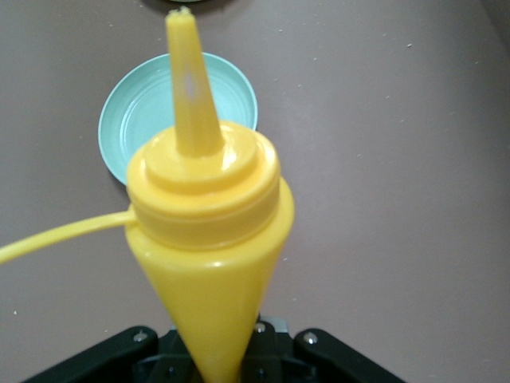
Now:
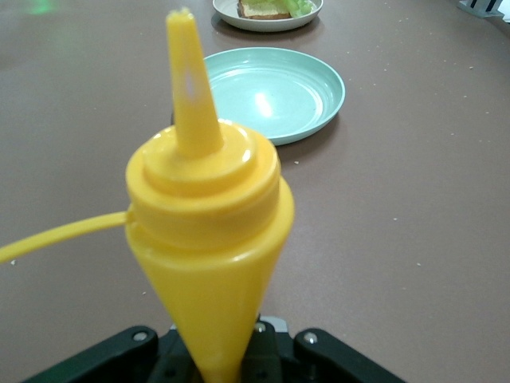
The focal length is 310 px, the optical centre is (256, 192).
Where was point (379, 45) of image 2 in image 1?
[318, 12]
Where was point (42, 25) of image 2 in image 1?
out of view
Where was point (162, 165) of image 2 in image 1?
moved
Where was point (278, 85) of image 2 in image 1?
hidden
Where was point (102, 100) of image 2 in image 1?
[41, 130]
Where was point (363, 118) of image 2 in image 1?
[279, 138]
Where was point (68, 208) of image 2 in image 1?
[41, 260]
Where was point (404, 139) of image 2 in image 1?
[312, 164]
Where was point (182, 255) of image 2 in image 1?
moved
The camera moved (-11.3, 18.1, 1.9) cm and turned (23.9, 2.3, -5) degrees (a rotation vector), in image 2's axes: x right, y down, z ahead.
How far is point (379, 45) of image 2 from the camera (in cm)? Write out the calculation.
In image 1: (318, 12)
Lens distortion: small
With the camera's turn undone = (318, 12) rotated by (-23.9, -2.3, 5) degrees = (306, 163)
Parallax in y = 163 - 45 = 118 px
Pixels from centre = 163 - 192 = -29 px
Depth = (focal length * move down - pixels from centre * move ahead) / parallax = (310 * 18.1 - (-29) * 1.9) / 118 = (5611 - (-55.1)) / 118 = 5666.1 / 118 = 48.0 cm
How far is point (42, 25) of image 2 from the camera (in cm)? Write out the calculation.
In image 1: out of view, so can't triangulate
Depth by eye ≈ 54.9 cm
